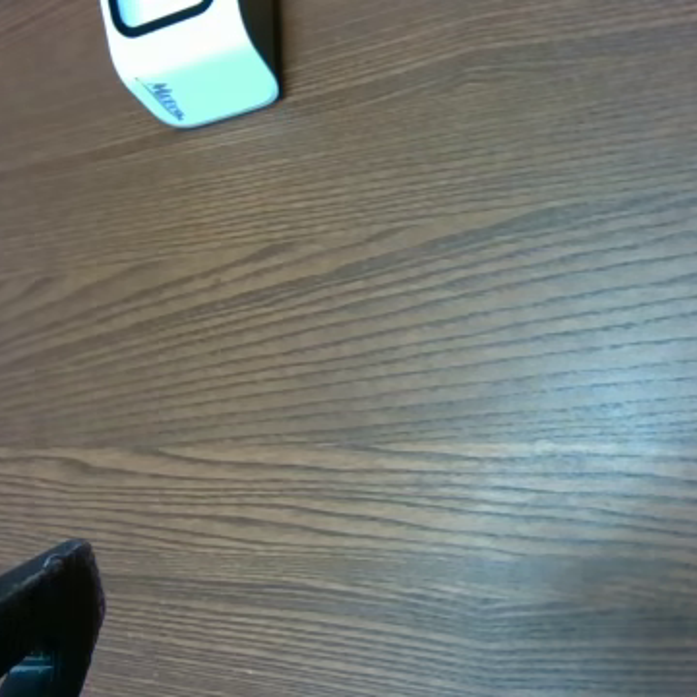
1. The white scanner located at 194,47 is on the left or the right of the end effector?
Left.
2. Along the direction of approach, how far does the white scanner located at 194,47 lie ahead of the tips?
31.8 cm.
